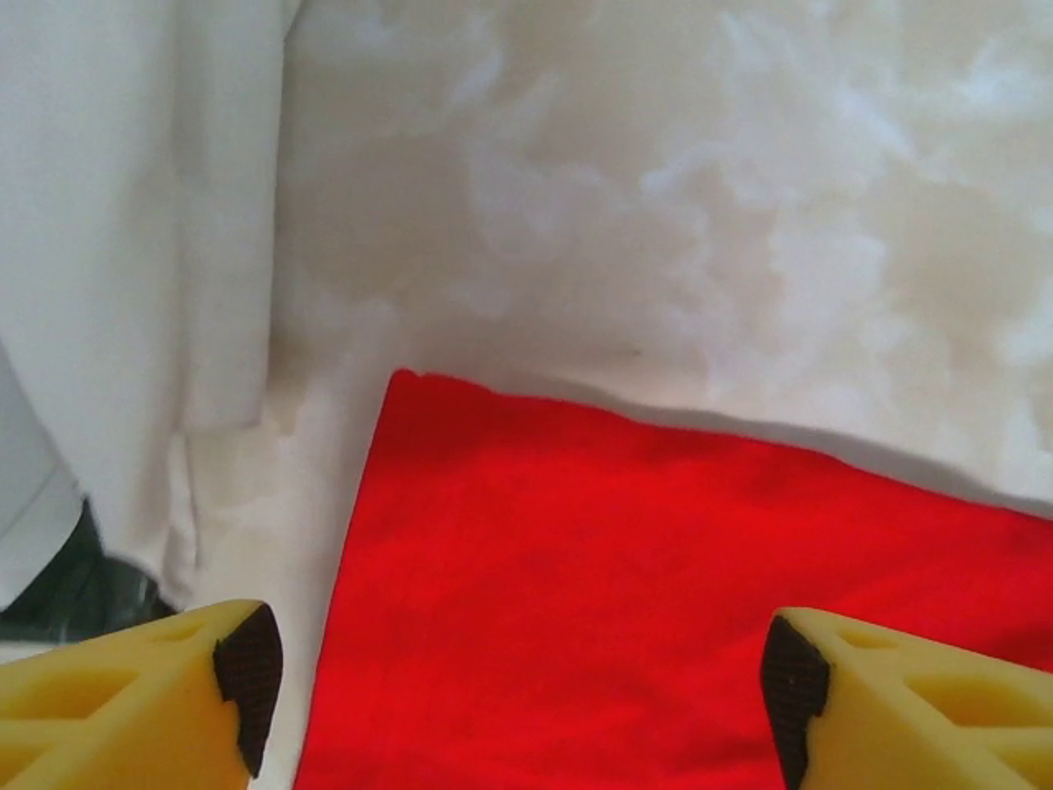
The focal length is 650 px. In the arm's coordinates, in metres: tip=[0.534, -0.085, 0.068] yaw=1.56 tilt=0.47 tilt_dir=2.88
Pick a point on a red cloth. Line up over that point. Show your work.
Red cloth: at (565, 575)
Where the gripper would land: (494, 560)
Error right in the picture ≈ 0.015 m
Error up in the picture ≈ -0.004 m
Picture right, in the arm's axes = (cos(yaw), sin(yaw)) = (cos(1.56), sin(1.56)) = (0.011, 1.000)
Picture up, in the arm's axes = (-sin(yaw), cos(yaw)) = (-1.000, 0.011)
Move = error right × picture right + error up × picture up = 0.015 × (0.011, 1.000) + (-0.004) × (-1.000, 0.011) = (0.004, 0.015) m
Goal = tip + move = (0.534, -0.085) + (0.004, 0.015) = (0.538, -0.070) m
Distance to move = √(0.004² + 0.015²) = 0.016 m
Lined up before moving (within 0.02 m)? 0.016 < 0.02, so yes
